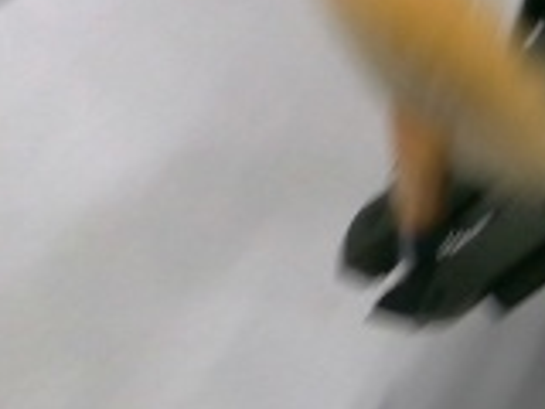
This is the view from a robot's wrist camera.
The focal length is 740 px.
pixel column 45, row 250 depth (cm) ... 23.1
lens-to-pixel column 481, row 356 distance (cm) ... 25.2
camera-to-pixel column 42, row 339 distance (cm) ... 21.5
